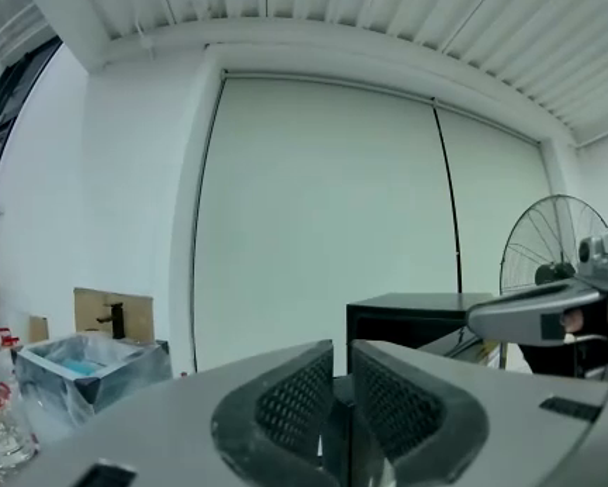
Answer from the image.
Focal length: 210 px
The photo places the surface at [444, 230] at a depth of 1.31 m.
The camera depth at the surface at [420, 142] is 1.41 m.
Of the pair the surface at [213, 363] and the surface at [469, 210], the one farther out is the surface at [469, 210].
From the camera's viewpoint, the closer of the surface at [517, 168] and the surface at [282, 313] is the surface at [282, 313].
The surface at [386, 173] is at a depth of 1.35 m.
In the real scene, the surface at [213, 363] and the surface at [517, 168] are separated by 3.15 m, point to point.
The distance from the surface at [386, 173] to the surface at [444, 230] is 0.59 m.
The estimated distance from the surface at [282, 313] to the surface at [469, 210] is 1.57 m.
